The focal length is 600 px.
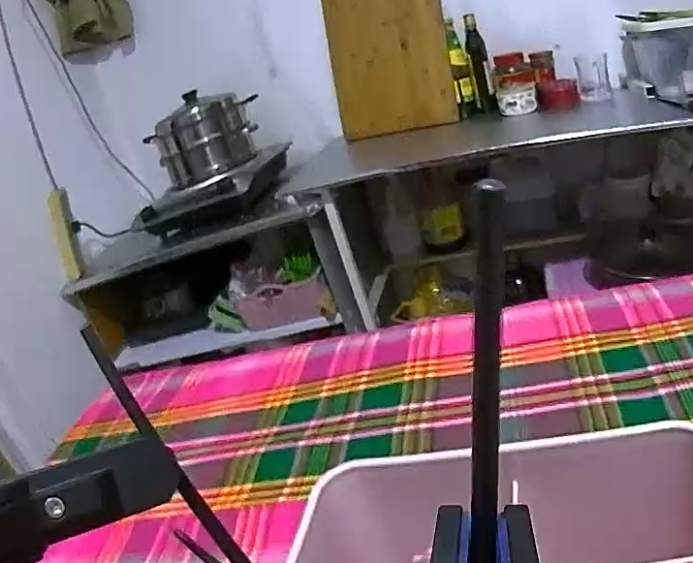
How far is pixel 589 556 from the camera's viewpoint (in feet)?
0.68

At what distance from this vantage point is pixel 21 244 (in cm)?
132.4

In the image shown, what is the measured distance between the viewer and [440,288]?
1.65 metres

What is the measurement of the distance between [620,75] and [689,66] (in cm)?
24.0

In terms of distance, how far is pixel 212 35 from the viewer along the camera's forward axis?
5.247 ft

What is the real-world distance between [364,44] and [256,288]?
2.259ft

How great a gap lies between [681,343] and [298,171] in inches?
48.59

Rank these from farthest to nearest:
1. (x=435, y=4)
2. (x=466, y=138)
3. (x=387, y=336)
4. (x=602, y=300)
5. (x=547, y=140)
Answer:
(x=435, y=4) > (x=466, y=138) > (x=547, y=140) > (x=387, y=336) > (x=602, y=300)

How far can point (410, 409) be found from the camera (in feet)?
1.56

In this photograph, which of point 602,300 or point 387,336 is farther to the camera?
point 387,336

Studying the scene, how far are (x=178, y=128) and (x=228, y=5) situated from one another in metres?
0.45

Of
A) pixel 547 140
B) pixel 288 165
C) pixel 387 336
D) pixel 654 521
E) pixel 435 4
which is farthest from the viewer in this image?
pixel 288 165

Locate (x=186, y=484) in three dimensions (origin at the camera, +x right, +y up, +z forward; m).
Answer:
(-0.047, -0.055, 0.158)

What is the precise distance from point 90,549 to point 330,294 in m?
0.94

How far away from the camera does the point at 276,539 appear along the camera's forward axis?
0.39 metres

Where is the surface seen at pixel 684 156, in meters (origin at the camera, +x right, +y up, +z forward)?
(0.819, 0.343, 1.302)

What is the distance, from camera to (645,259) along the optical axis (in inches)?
47.66

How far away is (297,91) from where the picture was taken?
162.4 centimetres

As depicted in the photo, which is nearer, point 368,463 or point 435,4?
point 368,463

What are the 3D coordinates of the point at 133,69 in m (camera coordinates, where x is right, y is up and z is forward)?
(-0.674, 0.658, 1.678)

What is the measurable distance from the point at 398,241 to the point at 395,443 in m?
1.16

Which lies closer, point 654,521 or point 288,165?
point 654,521

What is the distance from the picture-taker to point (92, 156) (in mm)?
1598
